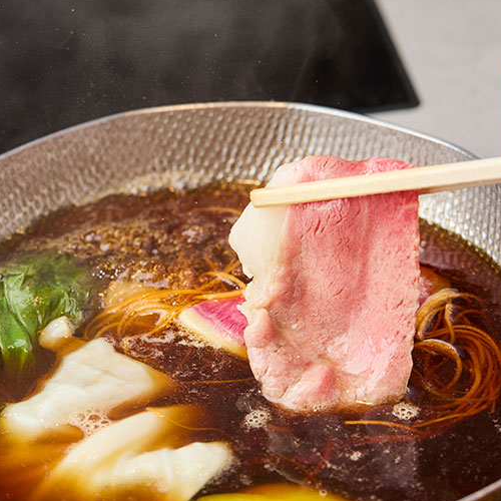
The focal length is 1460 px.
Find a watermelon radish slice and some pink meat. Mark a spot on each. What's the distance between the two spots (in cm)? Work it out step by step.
Watermelon radish slice: at (217, 324), depth ≈ 47.5 cm
Pink meat: at (331, 291), depth ≈ 44.6 cm
Gap in the image plane ≈ 3.6 cm
Depth gap = 47.5 − 44.6 = 2.9 cm
Distance = √(gap in the image plane² + depth gap²) = √(3.6² + 2.9²) = 4.6 cm
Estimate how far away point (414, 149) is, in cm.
51.9
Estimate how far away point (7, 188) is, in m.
0.521
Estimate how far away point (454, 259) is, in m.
0.504
